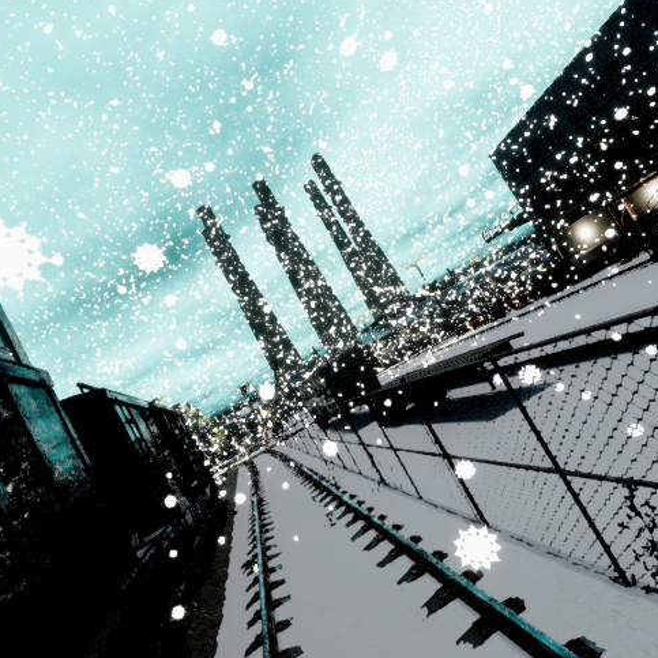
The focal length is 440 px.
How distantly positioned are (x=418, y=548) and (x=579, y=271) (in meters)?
37.8

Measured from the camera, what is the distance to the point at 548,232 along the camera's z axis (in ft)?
144

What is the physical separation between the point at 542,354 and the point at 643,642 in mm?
12456

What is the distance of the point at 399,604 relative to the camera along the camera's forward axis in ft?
15.1

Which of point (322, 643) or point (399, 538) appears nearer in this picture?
point (322, 643)

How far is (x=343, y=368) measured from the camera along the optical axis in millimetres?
24226

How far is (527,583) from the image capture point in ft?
12.8

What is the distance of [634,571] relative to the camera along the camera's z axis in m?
3.60

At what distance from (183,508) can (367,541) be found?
6.28 m

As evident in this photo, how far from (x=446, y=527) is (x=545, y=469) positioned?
266 cm

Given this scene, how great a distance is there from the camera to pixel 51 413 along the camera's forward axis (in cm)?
625

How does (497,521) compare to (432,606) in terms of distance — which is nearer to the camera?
(432,606)

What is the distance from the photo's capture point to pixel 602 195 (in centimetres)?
3787

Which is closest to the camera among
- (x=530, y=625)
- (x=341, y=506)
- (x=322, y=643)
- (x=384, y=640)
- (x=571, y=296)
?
(x=530, y=625)

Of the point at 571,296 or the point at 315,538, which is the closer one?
the point at 315,538

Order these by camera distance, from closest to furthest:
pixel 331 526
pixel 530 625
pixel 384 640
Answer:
pixel 530 625 < pixel 384 640 < pixel 331 526

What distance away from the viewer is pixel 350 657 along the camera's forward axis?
406cm

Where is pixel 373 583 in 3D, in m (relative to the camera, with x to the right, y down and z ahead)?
(0.56, 3.22, 5.28)

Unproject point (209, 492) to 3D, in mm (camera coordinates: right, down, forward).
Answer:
(-5092, 6958, 17516)

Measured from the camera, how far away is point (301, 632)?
495cm

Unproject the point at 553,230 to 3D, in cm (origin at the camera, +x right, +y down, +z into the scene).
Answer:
(2057, -878, 4337)

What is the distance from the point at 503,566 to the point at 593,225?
144 feet

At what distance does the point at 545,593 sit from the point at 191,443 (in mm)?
17495
